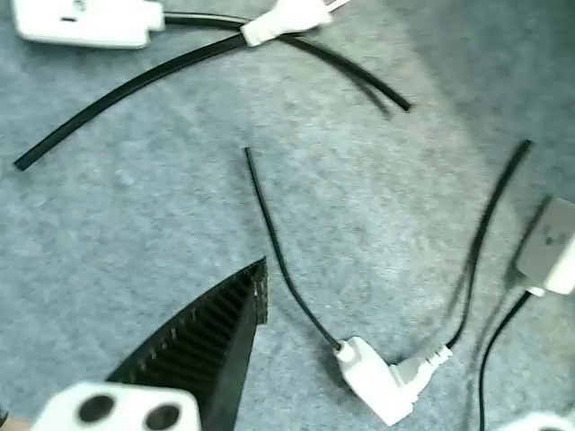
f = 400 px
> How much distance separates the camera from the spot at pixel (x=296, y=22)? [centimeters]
19.5 cm, roughly.
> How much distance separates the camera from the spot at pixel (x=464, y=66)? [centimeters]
21.1 cm, roughly.
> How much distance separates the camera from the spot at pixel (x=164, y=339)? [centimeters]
9.4 cm, roughly.
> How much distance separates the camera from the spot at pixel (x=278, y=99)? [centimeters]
20.4 cm, roughly.
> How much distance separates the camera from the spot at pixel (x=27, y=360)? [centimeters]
23.5 cm, roughly.
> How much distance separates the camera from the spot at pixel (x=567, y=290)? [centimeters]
22.7 cm, roughly.
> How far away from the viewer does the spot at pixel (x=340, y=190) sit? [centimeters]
The camera is 22.2 cm from the spot at pixel (x=340, y=190).
